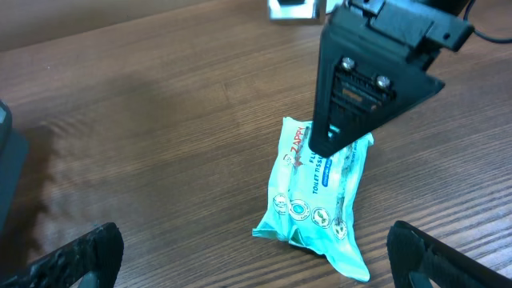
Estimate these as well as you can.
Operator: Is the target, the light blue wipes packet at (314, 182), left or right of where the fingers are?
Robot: right
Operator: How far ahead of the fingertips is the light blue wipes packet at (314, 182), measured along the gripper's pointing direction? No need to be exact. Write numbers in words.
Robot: eight centimetres
